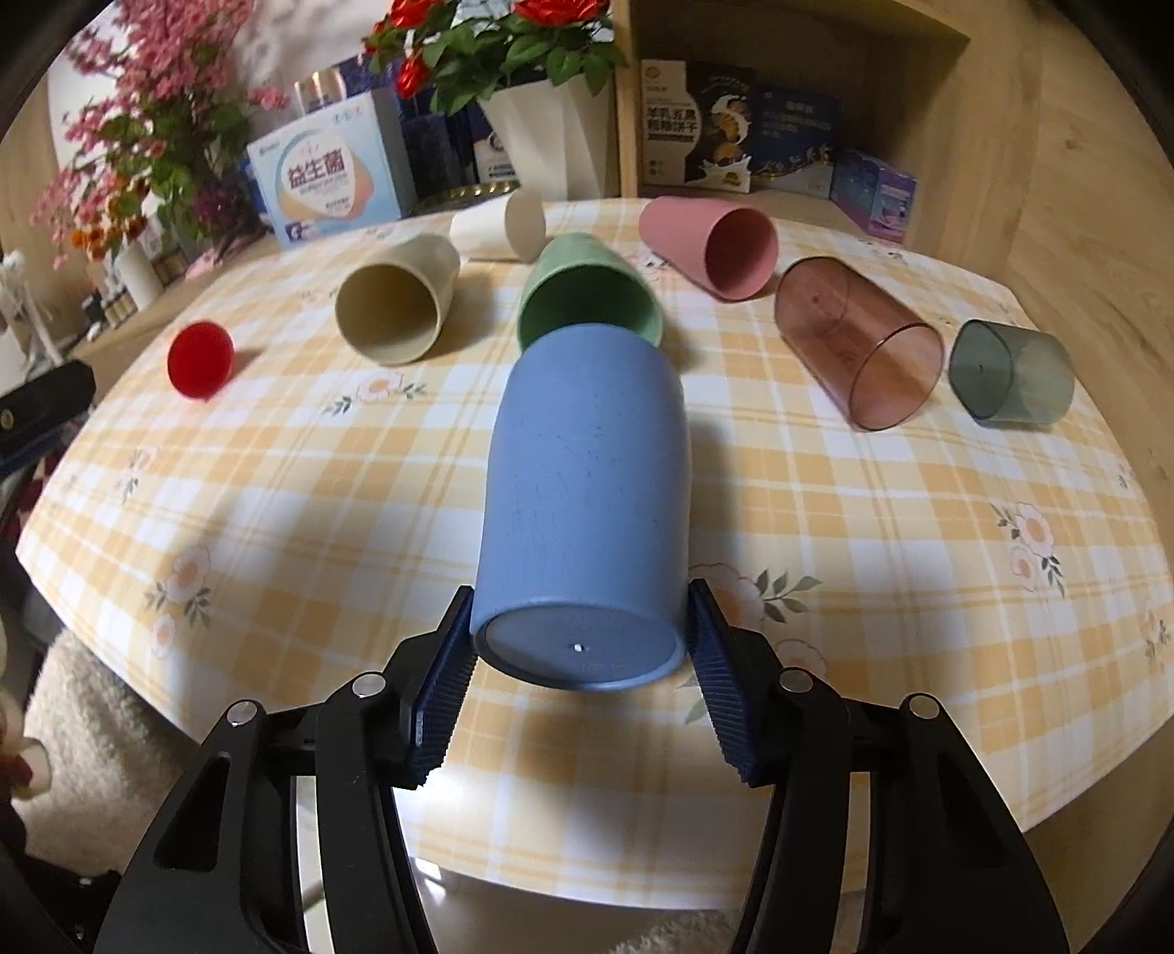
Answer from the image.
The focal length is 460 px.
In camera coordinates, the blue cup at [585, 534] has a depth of 9.7 cm.
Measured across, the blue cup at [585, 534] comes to 5.2 cm.
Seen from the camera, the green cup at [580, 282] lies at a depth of 23.3 cm.
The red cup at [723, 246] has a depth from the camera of 30.0 cm.
